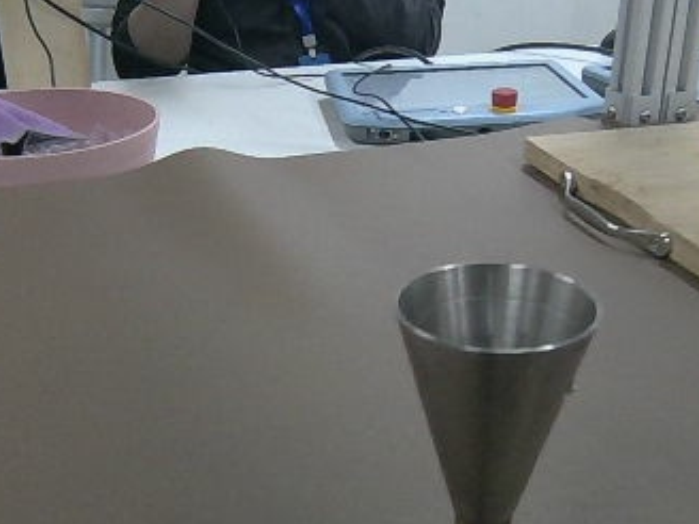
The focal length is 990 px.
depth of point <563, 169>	63 cm.
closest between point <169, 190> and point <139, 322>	Point <139, 322>.
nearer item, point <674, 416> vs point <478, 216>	Point <674, 416>.
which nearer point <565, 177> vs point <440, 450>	Point <440, 450>.
